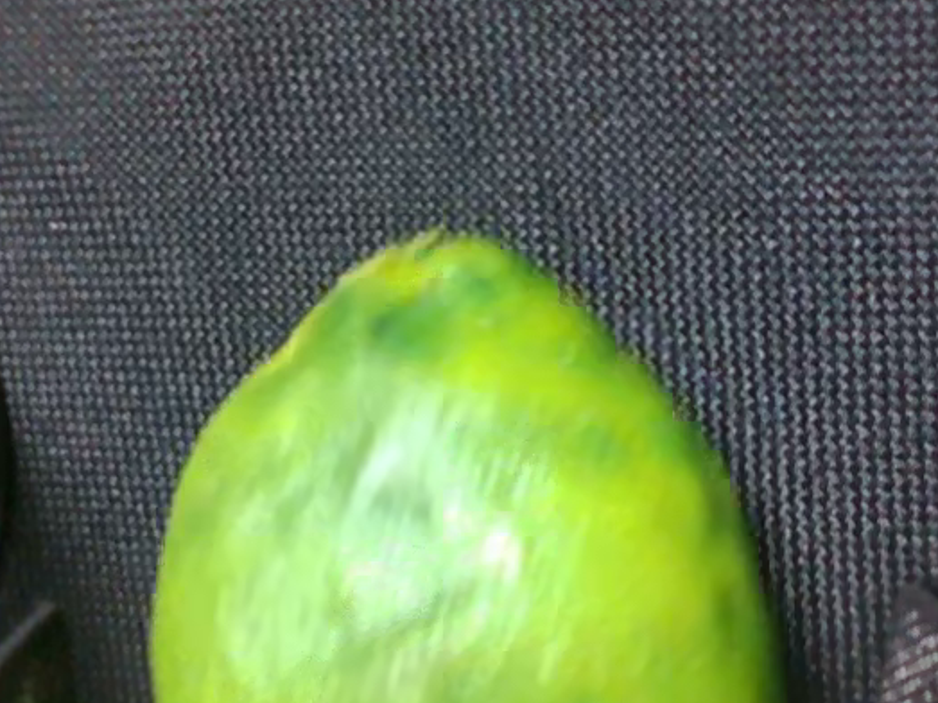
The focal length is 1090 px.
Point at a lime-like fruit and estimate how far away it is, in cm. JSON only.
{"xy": [461, 556], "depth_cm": 9.0}
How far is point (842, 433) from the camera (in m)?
0.133
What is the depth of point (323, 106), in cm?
14.1
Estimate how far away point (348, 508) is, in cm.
9.2
